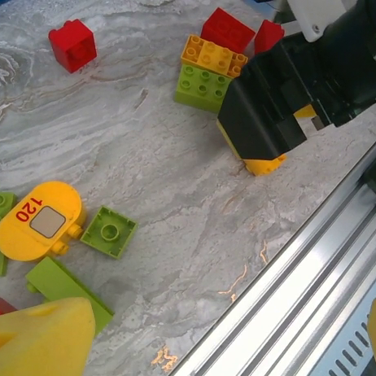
Q: Quick sanity check: is the small green square at column 109, row 232 closer than 10 inches to the end effector tips? Return JSON.
A: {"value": true}
Q: Is the aluminium rail at column 328, row 269 located on the left relative to the gripper in this image? Return JSON.
A: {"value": false}
Q: gap between jaw tips and the green slab at column 67, row 285, in inches? Return JSON.
A: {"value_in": 6.7}
Q: Estimate how much forward motion is left before the fingertips draw even with the aluminium rail at column 328, row 269. Report lengths in inches. Return JSON.
A: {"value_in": 7.1}
